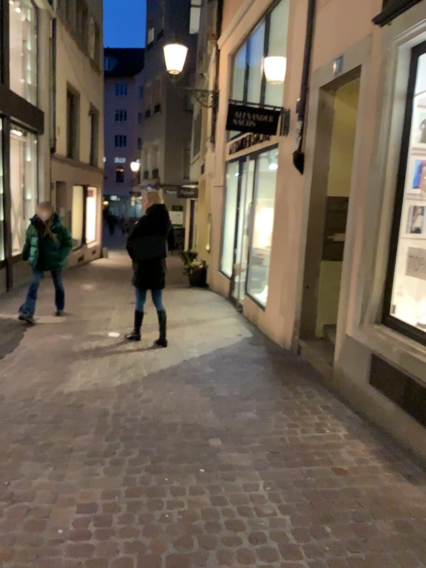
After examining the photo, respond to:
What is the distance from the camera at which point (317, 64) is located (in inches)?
184

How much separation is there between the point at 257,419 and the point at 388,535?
136 centimetres

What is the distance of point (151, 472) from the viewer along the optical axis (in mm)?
2611

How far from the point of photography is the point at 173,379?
13.9 ft

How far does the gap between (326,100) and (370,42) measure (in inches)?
44.8

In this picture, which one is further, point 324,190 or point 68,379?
point 324,190

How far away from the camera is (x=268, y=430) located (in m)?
3.21

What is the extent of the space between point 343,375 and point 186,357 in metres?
1.71

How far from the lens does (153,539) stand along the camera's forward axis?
6.78ft

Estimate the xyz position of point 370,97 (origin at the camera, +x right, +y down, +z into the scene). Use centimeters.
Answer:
(119, -135, 356)

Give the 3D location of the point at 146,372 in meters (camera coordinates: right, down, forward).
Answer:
(-0.61, 0.88, 4.38)

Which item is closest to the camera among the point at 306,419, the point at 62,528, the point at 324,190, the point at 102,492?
the point at 62,528

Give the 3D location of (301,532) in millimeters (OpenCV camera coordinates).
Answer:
(402, 1144, 2131)

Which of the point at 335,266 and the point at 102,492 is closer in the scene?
the point at 102,492

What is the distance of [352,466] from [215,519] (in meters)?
0.96

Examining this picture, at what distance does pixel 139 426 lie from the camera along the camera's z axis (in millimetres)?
3209

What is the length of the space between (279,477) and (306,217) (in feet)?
9.70

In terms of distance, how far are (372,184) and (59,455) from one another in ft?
9.30

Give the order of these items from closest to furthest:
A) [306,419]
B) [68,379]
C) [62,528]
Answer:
[62,528] → [306,419] → [68,379]

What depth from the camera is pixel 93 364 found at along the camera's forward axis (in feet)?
14.9

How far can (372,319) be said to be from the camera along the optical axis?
366 centimetres

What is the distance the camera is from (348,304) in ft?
12.8
